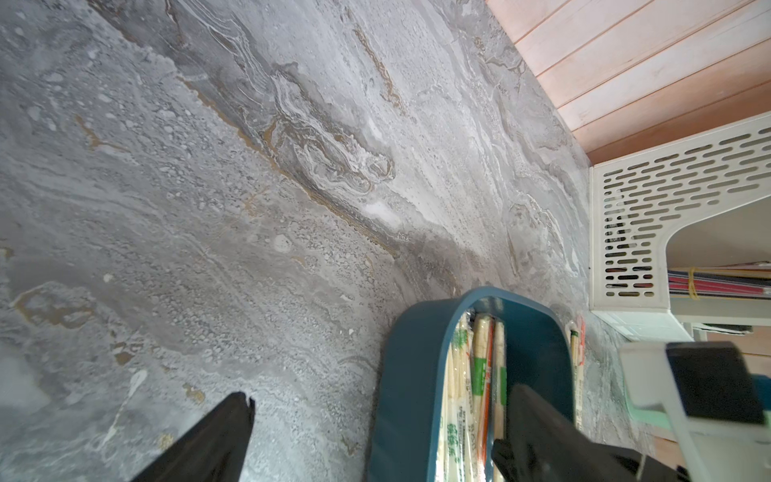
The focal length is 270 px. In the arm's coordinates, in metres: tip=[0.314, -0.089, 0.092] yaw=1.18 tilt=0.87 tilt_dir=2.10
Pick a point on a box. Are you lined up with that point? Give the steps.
Box: pixel (408, 376)
Going straight down, the gripper lands at: (299, 361)
Offset right in the picture: about 0.049 m
Offset up in the picture: about -0.007 m
Picture right, in the arm's axes = (cos(yaw), sin(yaw)) = (cos(1.18), sin(1.18)) = (0.381, 0.925)
Picture up, in the arm's axes = (-sin(yaw), cos(yaw)) = (-0.925, 0.381)
Move = offset right * picture right + offset up * picture up = 0.049 * (0.381, 0.925) + (-0.007) * (-0.925, 0.381) = (0.025, 0.043) m
Target = tip + move = (0.314, -0.089) + (0.025, 0.043) = (0.339, -0.046) m
Distance to move = sqrt(0.025^2 + 0.043^2) = 0.050 m
Lined up (within 0.02 m)? 0.050 >= 0.02, so no
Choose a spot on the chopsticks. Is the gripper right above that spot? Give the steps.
Chopsticks: pixel (480, 366)
Going straight down, the gripper lands at: (299, 361)
Offset right in the picture: about 0.138 m
Offset up in the picture: about -0.015 m
Picture right, in the arm's axes = (cos(yaw), sin(yaw)) = (cos(1.18), sin(1.18)) = (0.381, 0.925)
Picture up, in the arm's axes = (-sin(yaw), cos(yaw)) = (-0.925, 0.381)
Move = offset right * picture right + offset up * picture up = 0.138 * (0.381, 0.925) + (-0.015) * (-0.925, 0.381) = (0.066, 0.122) m
Target = tip + move = (0.314, -0.089) + (0.066, 0.122) = (0.380, 0.033) m
Distance to move = sqrt(0.066^2 + 0.122^2) = 0.139 m
Lined up (within 0.02 m)? 0.139 >= 0.02, so no
